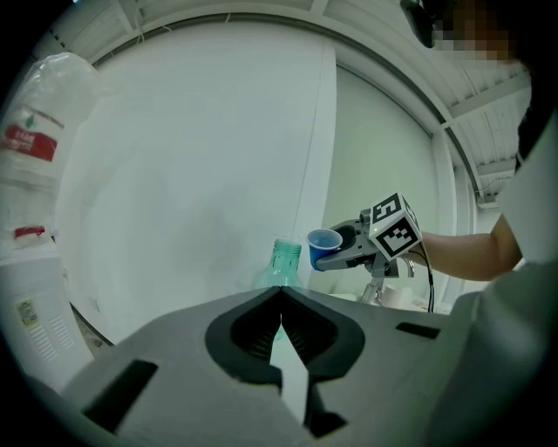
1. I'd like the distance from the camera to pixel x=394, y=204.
0.165 m
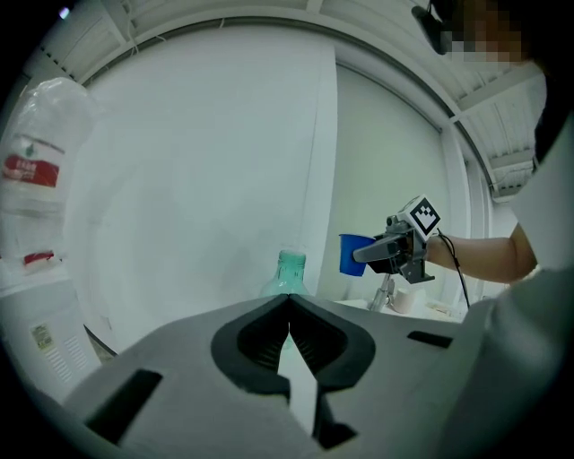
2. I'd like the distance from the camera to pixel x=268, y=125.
0.427 m
